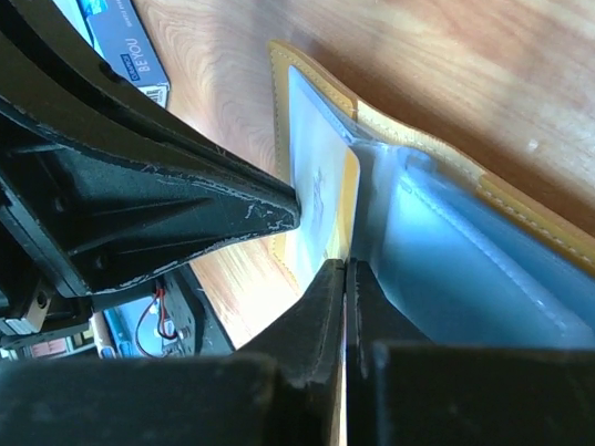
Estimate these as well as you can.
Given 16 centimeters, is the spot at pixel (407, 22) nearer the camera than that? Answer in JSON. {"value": true}
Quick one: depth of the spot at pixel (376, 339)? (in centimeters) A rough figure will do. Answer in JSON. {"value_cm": 8}
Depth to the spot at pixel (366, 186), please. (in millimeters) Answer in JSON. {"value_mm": 130}
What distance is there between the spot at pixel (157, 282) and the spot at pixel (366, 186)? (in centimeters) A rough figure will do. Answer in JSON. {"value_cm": 33}
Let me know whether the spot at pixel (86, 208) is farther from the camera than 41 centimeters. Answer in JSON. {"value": false}
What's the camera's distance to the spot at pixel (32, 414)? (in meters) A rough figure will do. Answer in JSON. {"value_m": 0.03}
